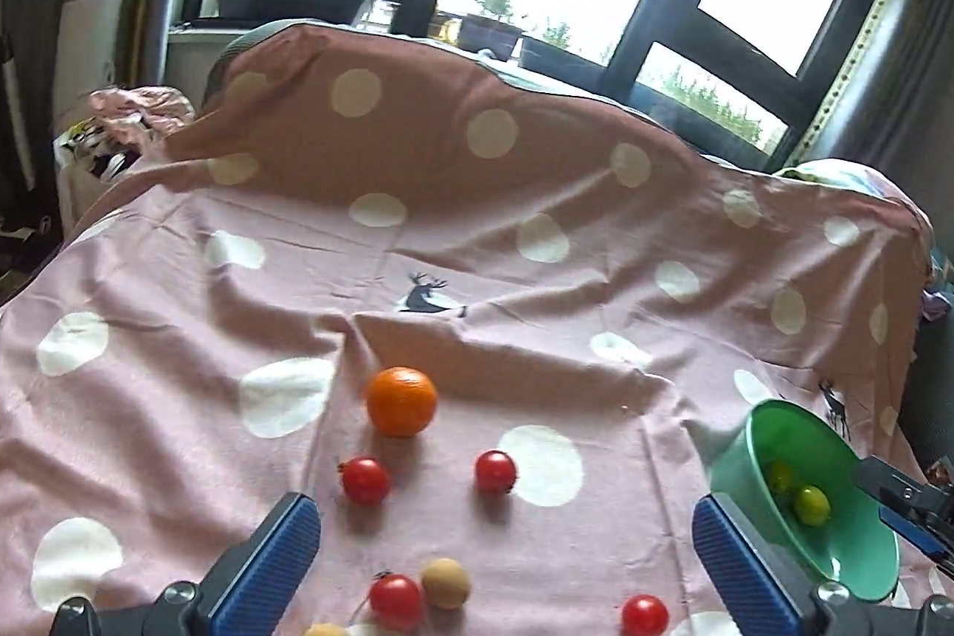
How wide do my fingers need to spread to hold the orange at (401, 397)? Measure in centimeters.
4.6 cm
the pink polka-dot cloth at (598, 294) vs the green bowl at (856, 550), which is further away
the pink polka-dot cloth
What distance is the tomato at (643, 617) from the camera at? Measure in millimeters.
232 mm
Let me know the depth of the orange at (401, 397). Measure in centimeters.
27.7 cm
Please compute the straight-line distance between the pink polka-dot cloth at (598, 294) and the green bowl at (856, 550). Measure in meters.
0.396 m
